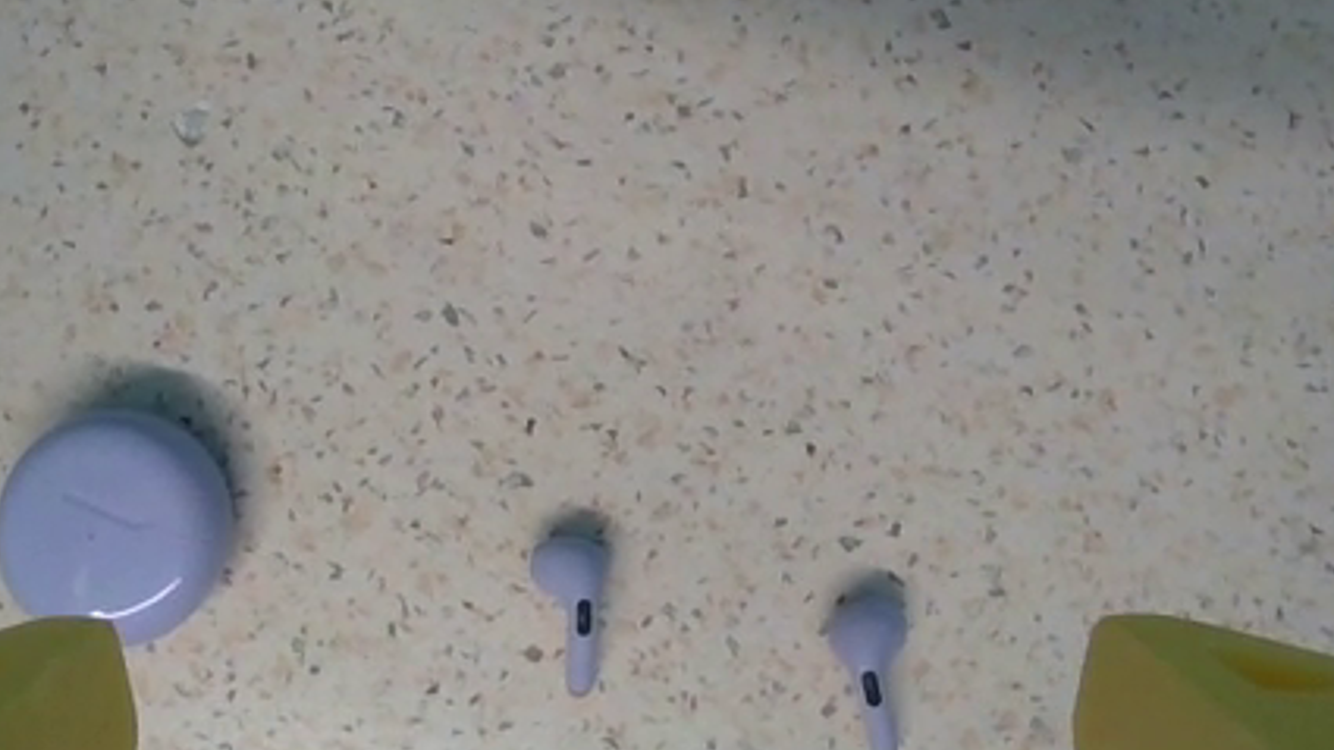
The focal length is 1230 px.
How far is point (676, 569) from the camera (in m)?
0.260
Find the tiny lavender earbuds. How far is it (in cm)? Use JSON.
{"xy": [575, 597], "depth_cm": 24.8}
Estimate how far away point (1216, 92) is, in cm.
26.0
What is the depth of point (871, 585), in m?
0.257
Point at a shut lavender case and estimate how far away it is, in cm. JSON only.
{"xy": [114, 522], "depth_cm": 25.1}
